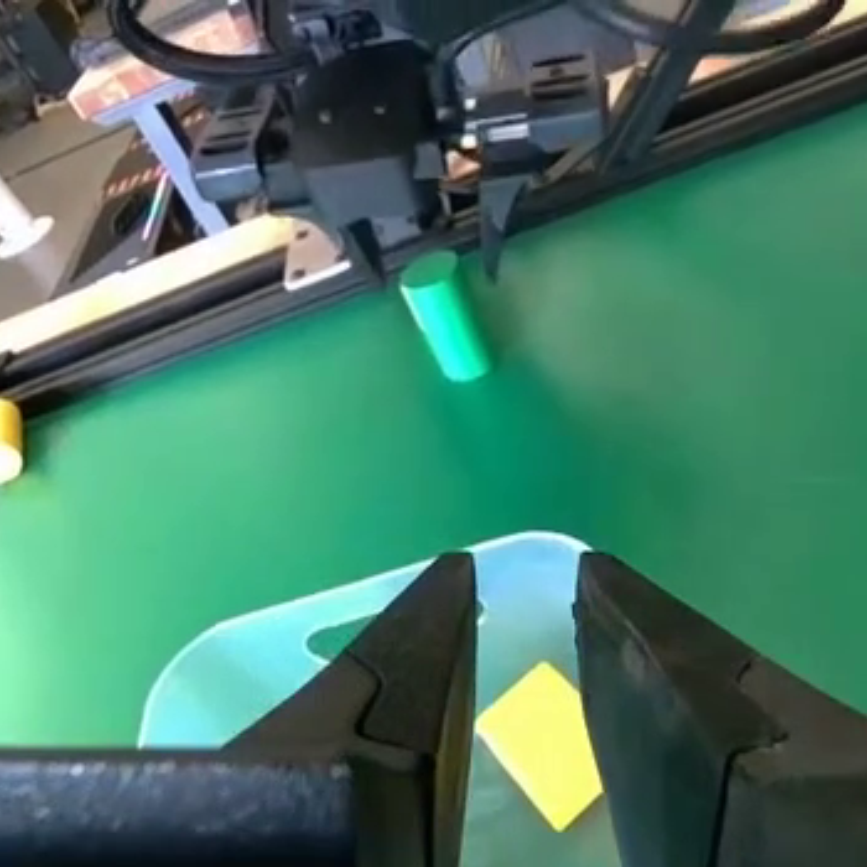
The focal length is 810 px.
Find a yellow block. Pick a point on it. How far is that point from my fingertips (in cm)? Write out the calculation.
Where the fingertips would meet: pixel (532, 593), depth: about 11.0 cm
Yellow block: pixel (533, 722), depth: about 23.4 cm
Forward = object depth - fingertip depth = 23.4 - 11.0 = 12.4 cm
Right of the fingertips: about 1.2 cm
Down from the fingertips: about 6.0 cm
Distance = sqrt(forward^2 + right^2 + down^2) = sqrt(12.4^2 + 1.2^2 + 6.0^2) = 13.8 cm
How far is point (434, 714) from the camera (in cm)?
6.4
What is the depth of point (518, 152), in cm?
32.3
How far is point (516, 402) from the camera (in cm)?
39.0
